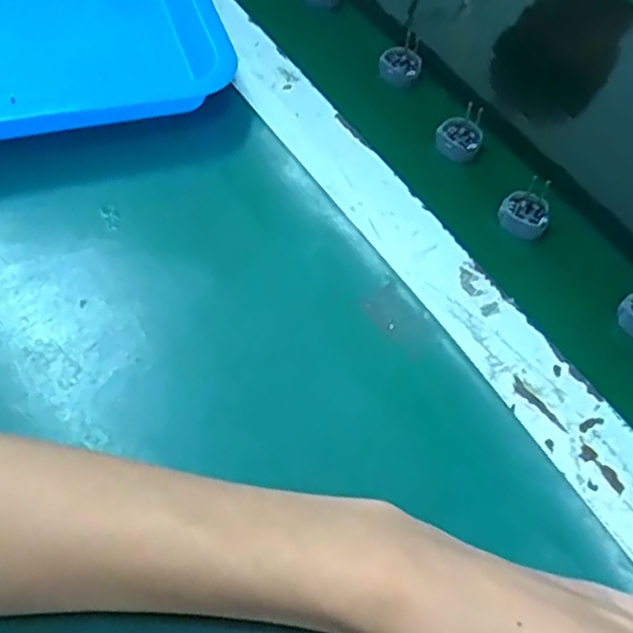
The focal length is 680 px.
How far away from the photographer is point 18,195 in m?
0.38

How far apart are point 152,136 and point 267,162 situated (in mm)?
76

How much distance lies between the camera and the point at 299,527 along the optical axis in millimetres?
237

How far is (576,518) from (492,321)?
0.348ft

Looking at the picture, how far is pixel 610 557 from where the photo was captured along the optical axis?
284 millimetres

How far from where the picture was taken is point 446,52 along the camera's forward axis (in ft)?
4.30

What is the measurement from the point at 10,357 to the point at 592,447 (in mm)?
275

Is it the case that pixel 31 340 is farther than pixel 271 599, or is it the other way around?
pixel 31 340

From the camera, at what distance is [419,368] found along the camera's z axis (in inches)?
12.74

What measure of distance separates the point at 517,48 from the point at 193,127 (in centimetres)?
97.8

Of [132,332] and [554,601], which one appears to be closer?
[554,601]

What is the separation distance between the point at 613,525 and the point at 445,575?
0.11 metres

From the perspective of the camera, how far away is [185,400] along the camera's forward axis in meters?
0.32

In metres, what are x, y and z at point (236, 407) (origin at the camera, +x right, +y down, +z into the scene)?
(-0.037, 0.042, 0.315)

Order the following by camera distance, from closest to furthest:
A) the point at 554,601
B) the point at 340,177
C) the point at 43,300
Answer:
the point at 554,601 → the point at 43,300 → the point at 340,177

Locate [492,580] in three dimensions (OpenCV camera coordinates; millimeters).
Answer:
(58, 88, 224)

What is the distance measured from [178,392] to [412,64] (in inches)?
11.99

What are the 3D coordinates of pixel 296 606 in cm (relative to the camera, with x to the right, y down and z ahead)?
(-0.7, 9.6, 22.3)

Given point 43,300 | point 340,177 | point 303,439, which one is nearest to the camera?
point 303,439

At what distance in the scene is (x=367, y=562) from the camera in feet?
0.73

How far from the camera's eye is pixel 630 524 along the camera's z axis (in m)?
0.29

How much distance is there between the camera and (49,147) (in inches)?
15.86

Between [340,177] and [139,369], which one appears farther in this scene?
[340,177]
